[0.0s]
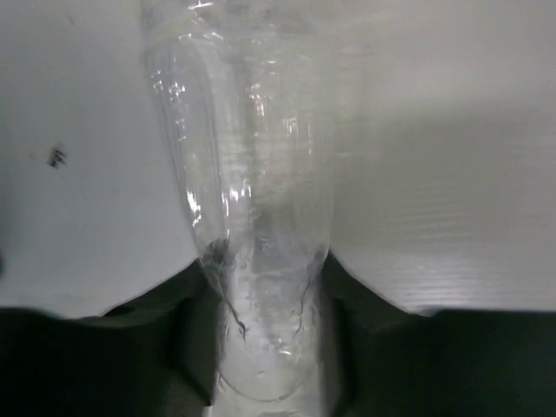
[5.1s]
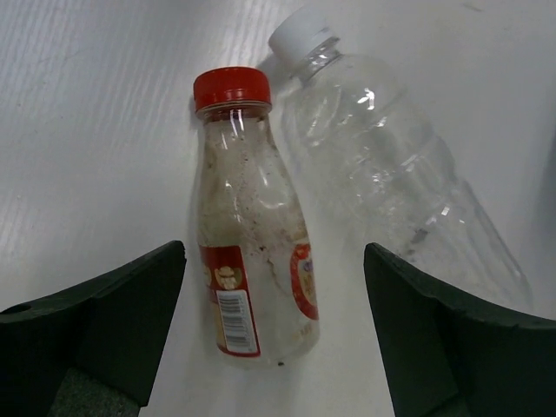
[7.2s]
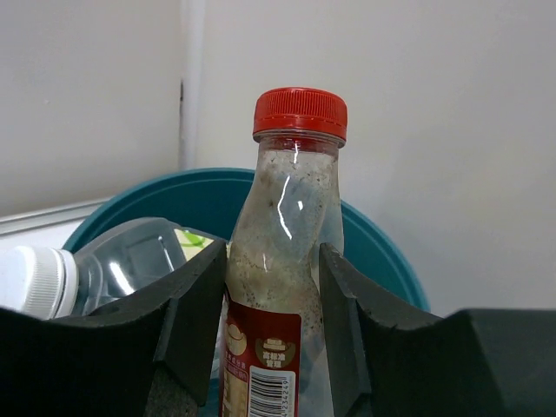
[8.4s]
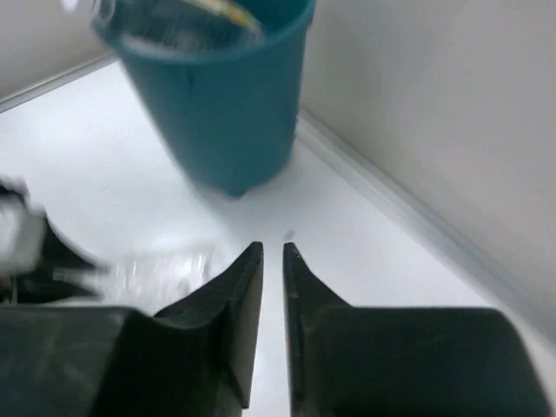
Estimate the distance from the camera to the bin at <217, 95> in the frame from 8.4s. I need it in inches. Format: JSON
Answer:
{"value_in": 13.9}
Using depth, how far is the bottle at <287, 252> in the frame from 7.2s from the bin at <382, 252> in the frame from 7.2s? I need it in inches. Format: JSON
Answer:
{"value_in": 7.0}
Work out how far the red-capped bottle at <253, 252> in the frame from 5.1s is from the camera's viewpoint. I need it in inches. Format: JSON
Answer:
{"value_in": 6.5}
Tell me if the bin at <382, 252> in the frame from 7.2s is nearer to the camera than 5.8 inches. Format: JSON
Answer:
{"value": false}
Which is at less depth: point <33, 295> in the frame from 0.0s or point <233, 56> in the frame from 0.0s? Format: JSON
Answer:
{"value": "point <233, 56> in the frame from 0.0s"}
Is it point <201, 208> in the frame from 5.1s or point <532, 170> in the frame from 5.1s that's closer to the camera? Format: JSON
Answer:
{"value": "point <201, 208> in the frame from 5.1s"}
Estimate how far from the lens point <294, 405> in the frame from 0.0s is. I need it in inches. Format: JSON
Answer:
{"value_in": 7.4}
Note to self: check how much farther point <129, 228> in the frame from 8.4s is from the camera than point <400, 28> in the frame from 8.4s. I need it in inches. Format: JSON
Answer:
{"value_in": 5.3}
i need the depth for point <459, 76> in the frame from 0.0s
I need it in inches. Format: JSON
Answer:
{"value_in": 5.1}
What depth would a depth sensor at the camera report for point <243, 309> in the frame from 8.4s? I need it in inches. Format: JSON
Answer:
{"value_in": 3.7}
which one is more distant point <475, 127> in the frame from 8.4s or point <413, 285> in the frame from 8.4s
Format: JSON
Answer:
{"value": "point <413, 285> in the frame from 8.4s"}
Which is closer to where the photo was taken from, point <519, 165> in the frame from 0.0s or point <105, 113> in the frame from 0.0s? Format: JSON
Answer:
{"value": "point <519, 165> in the frame from 0.0s"}
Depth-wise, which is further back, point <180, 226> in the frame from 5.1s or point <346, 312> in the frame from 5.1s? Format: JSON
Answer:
{"value": "point <346, 312> in the frame from 5.1s"}
